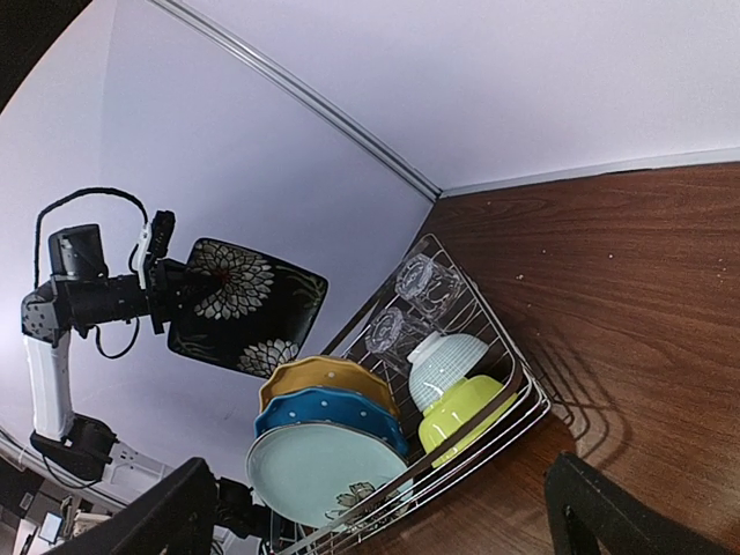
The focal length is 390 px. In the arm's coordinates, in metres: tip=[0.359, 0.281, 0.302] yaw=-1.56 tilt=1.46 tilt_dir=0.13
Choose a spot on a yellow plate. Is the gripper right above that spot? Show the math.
Yellow plate: pixel (315, 370)
Going straight down, the gripper lands at: (662, 547)
Gap right in the image ≈ -0.256 m
Gap up in the image ≈ 0.294 m
Image right, in the arm's axes = (cos(yaw), sin(yaw)) = (cos(-1.56), sin(-1.56)) = (0.011, -1.000)
Image up, in the arm's axes = (-sin(yaw), cos(yaw)) = (1.000, 0.011)
Move = gap right * image right + gap up * image up = -0.256 * (0.011, -1.000) + 0.294 * (1.000, 0.011) = (0.291, 0.259) m
New position = tip + move = (0.359, 0.281) + (0.291, 0.259) = (0.650, 0.540) m
Length of the move = sqrt(0.291^2 + 0.259^2) = 0.390 m
Lined up (within 0.02 m)? 0.390 >= 0.02, so no
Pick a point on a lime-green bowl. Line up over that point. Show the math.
Lime-green bowl: pixel (468, 396)
Going straight down, the gripper lands at: (662, 547)
Gap right in the image ≈ -0.085 m
Gap up in the image ≈ 0.180 m
Image right, in the arm's axes = (cos(yaw), sin(yaw)) = (cos(-1.56), sin(-1.56)) = (0.011, -1.000)
Image up, in the arm's axes = (-sin(yaw), cos(yaw)) = (1.000, 0.011)
Move = gap right * image right + gap up * image up = -0.085 * (0.011, -1.000) + 0.180 * (1.000, 0.011) = (0.179, 0.087) m
New position = tip + move = (0.359, 0.281) + (0.179, 0.087) = (0.538, 0.368) m
Length of the move = sqrt(0.179^2 + 0.087^2) = 0.199 m
Lined up before the move (within 0.02 m)? 0.199 >= 0.02, so no
